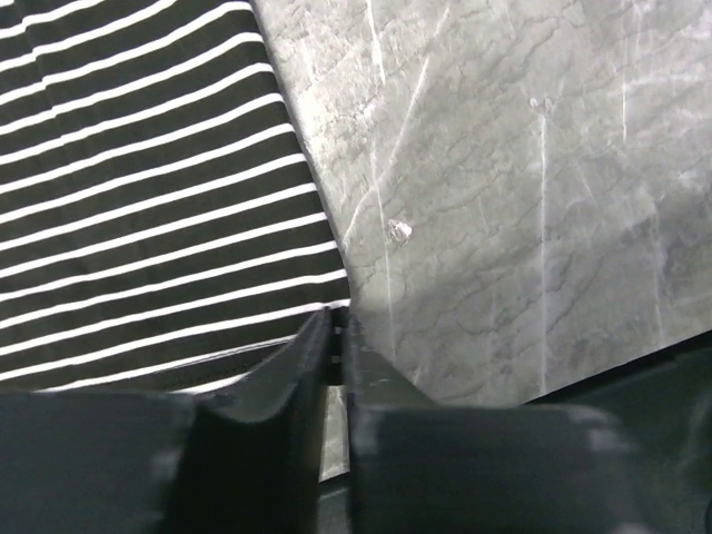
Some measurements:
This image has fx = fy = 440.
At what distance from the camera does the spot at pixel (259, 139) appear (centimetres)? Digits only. 14.6
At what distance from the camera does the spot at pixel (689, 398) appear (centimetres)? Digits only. 14.3
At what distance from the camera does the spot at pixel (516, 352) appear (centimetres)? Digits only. 14.9
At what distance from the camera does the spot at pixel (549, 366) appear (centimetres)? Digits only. 14.8
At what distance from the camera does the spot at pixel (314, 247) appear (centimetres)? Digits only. 15.0
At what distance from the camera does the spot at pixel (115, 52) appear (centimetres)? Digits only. 14.7
